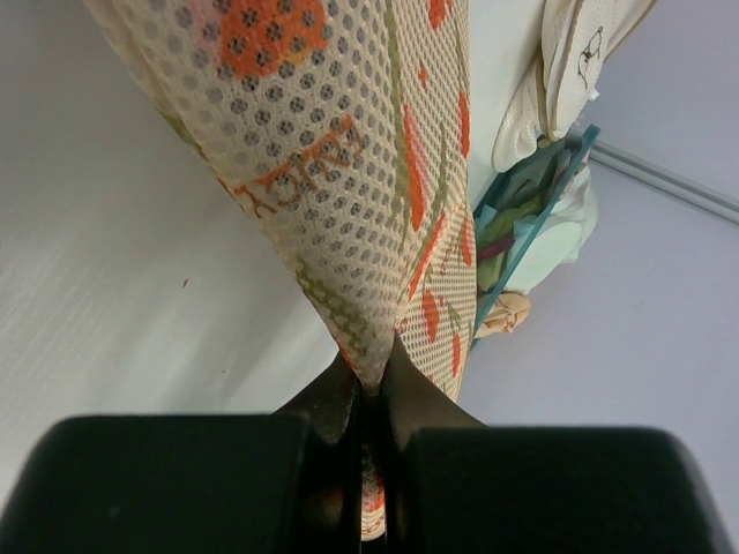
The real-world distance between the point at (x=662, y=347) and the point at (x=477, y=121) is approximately 54 cm.
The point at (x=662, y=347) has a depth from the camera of 71 cm.
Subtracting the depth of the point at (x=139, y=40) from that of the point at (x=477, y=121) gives 35 cm.
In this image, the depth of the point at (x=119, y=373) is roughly 18 cm.
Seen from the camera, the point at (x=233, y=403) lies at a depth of 28 cm.
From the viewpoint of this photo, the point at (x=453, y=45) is 17 cm away.
